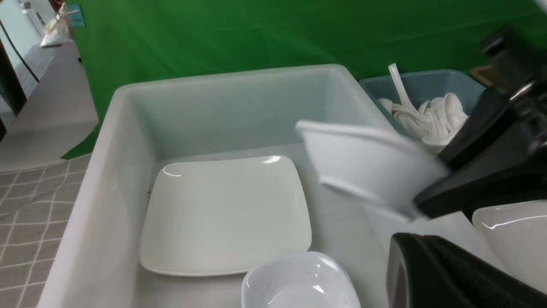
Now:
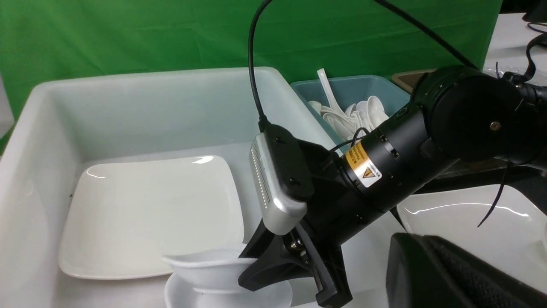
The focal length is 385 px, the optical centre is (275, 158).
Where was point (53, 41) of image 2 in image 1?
[132, 46]
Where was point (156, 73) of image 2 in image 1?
[226, 74]
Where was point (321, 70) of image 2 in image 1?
[393, 65]
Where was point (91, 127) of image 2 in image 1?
[166, 127]
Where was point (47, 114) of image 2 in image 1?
[128, 116]
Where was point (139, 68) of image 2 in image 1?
[210, 69]
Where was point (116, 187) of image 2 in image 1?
[189, 185]
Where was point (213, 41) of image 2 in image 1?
[281, 40]
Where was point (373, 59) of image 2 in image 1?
[449, 52]
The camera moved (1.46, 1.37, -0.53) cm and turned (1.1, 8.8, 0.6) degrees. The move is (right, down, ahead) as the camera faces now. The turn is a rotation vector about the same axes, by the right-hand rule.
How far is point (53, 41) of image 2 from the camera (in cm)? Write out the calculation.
Match in image 1: (132, 46)
Lens distortion: small
Without the rotation = (132, 46) rotated by (-1.1, -8.8, -0.6) degrees = (60, 48)
Shift in x = 60 − 53 = 7 px, too small to triangulate
Estimated depth ≈ 64.1 cm
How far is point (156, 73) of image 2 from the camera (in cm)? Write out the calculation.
Match in image 1: (226, 74)
Lens distortion: small
Without the rotation = (226, 74) rotated by (-1.1, -8.8, -0.6) degrees = (164, 80)
Shift in x = 164 − 156 = 8 px, too small to triangulate
Estimated depth ≈ 69.0 cm
